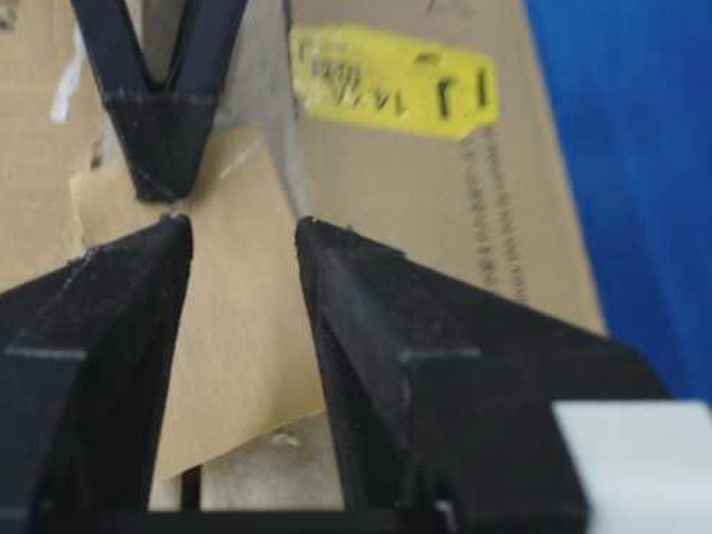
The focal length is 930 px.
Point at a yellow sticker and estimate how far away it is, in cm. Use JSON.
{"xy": [363, 76], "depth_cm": 26.8}
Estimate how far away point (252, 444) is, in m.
0.20
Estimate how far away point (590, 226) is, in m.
0.38
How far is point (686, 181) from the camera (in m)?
0.40
